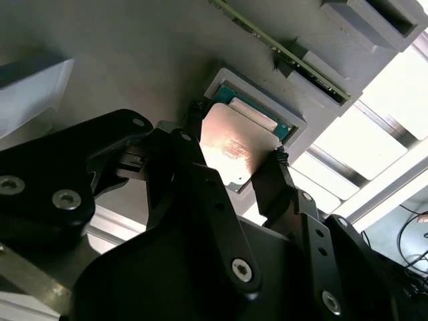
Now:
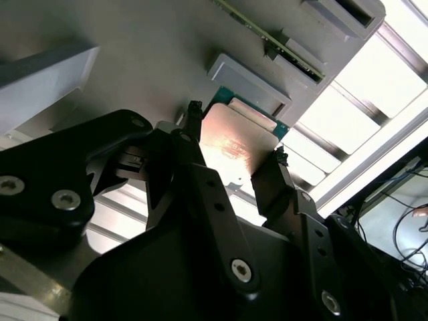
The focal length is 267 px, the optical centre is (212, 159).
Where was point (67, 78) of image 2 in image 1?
[33, 98]
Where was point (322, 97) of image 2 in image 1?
[341, 117]
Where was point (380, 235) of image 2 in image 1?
[384, 241]
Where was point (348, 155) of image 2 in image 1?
[368, 181]
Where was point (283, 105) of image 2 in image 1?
[296, 127]
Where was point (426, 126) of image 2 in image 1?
out of view
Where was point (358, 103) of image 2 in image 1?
[381, 122]
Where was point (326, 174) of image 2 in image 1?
[342, 201]
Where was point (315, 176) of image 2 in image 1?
[329, 203]
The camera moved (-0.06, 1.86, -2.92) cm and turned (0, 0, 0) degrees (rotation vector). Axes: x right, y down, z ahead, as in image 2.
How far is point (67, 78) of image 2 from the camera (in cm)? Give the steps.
Match in image 1: (33, 98)
Lens distortion: small
Corrected for the turn = (33, 98) rotated by (0, 0, 0) degrees = (33, 98)
Disparity in x = 33 − 67 = -34 px
Pixels from centre = 33 − 212 = -179 px
Depth = (focal length × move right − pixels from centre × move ahead) / disparity = (267 × (-0.06) − (-179) × (-2.92)) / (-34) = (-16.02 − 522.68) / (-34) = -538.7 / (-34) = 15.8 cm
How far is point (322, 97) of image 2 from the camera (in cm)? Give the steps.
Match in image 1: (341, 117)
Lens distortion: small
Corrected for the turn = (341, 117) rotated by (0, 0, 0) degrees = (341, 117)
Disparity in y = 117 − 97 = 20 px
Pixels from centre = 117 − 159 = -42 px
Depth = (focal length × move down − pixels from centre × move ahead) / disparity = (267 × 1.86 − (-42) × (-2.92)) / 20 = (496.62 − 122.64) / 20 = 373.98 / 20 = 18.7 cm
